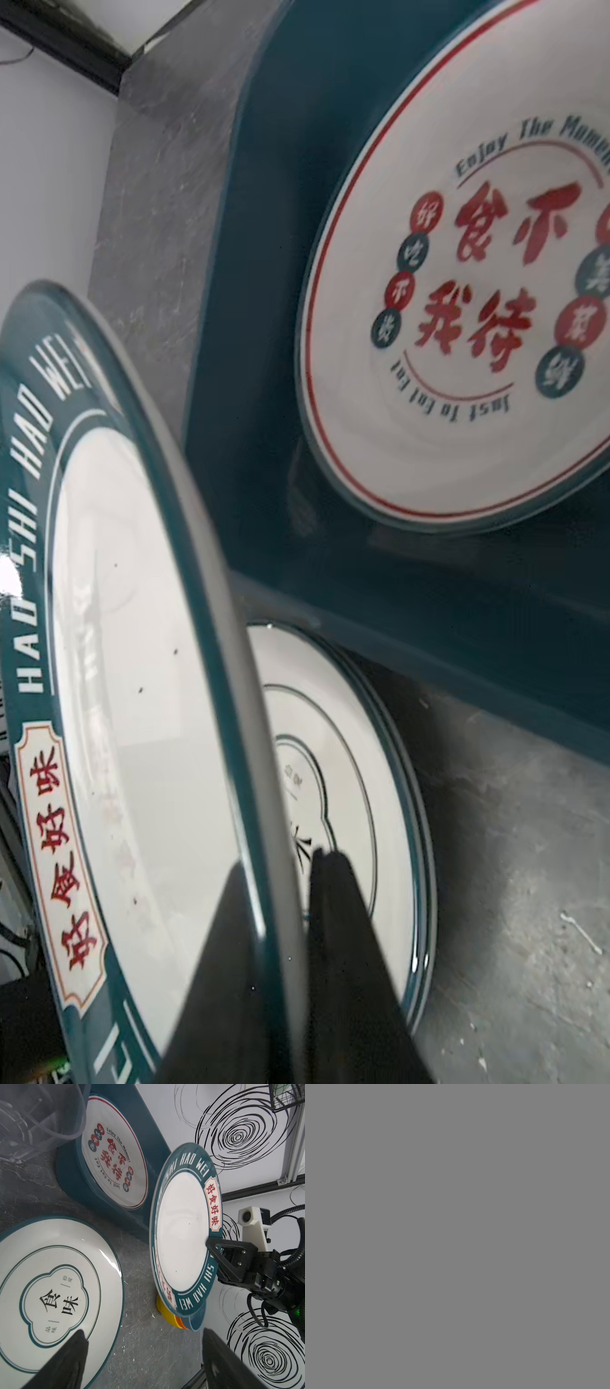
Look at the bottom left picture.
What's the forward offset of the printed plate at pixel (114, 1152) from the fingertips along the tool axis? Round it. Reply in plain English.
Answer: The gripper's remaining advance to be level with the printed plate at pixel (114, 1152) is 31 centimetres.
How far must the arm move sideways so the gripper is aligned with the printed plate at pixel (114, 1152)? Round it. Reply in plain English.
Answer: The lateral shift required before the jaws line up with the printed plate at pixel (114, 1152) is 6 centimetres to the left.
